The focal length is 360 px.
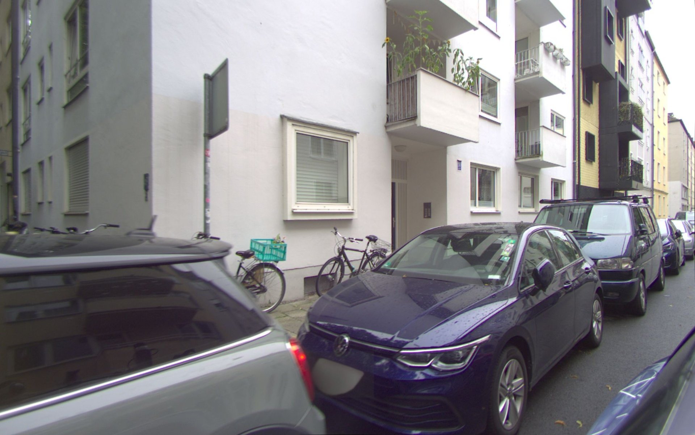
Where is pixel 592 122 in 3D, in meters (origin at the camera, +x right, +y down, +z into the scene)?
(12.87, -4.52, 18.55)

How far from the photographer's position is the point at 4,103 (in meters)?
15.3

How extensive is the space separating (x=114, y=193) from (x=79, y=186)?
8.10ft

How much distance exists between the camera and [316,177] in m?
6.68

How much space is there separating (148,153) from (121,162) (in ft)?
3.49

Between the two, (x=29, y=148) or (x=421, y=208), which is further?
(x=29, y=148)

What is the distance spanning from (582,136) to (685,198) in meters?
51.1

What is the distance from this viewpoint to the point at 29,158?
1095cm

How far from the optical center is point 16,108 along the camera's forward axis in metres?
12.4

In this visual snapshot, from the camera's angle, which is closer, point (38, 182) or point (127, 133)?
point (127, 133)

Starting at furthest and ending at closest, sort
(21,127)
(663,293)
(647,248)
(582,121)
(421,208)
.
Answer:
(582,121) > (21,127) > (421,208) > (663,293) > (647,248)

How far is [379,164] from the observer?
747cm

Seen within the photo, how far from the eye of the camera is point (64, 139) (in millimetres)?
7871

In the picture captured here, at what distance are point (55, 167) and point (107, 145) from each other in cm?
394

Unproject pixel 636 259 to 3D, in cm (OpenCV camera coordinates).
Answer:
(459, 69, 562)

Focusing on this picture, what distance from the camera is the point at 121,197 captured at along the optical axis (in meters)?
5.33

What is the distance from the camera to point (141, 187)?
480 cm

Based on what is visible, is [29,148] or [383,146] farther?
[29,148]

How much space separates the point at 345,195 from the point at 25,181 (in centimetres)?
1194

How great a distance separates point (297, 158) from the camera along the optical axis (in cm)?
592

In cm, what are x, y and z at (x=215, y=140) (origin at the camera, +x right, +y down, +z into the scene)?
(-181, -100, 512)

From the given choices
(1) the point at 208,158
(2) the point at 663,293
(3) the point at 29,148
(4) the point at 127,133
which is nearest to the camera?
(1) the point at 208,158

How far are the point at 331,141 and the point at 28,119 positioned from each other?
427 inches
